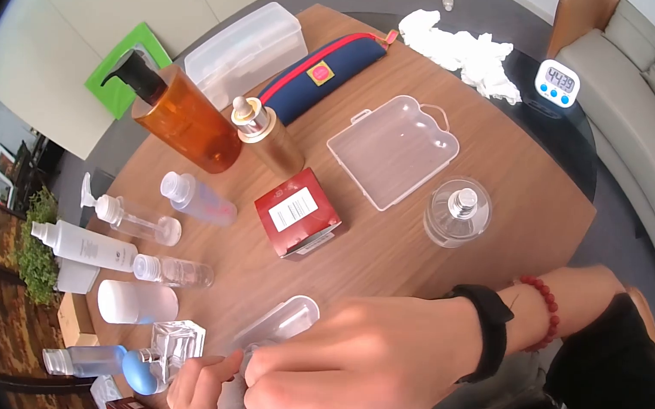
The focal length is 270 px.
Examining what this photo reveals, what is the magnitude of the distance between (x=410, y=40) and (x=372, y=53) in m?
0.063

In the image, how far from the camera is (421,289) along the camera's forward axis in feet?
0.734

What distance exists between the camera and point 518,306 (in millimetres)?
137

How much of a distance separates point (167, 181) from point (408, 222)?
22.9 cm

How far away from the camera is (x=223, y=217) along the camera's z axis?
29.8cm

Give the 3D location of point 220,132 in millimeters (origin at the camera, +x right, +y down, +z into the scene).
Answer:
(-129, -85, 290)

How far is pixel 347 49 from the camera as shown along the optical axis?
0.292 metres

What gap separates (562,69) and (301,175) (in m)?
0.377

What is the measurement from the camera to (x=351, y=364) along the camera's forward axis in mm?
90

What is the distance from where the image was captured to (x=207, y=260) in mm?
287

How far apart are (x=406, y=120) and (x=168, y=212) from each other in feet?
1.091

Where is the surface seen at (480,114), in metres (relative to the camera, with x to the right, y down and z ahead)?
(0.177, -0.107, 0.259)

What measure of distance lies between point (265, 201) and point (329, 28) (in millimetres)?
320

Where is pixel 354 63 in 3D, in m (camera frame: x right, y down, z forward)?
(0.030, -0.180, 0.302)

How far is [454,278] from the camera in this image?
0.720 feet

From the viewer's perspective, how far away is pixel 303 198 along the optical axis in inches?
8.89

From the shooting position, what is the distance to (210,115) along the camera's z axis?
0.840 feet
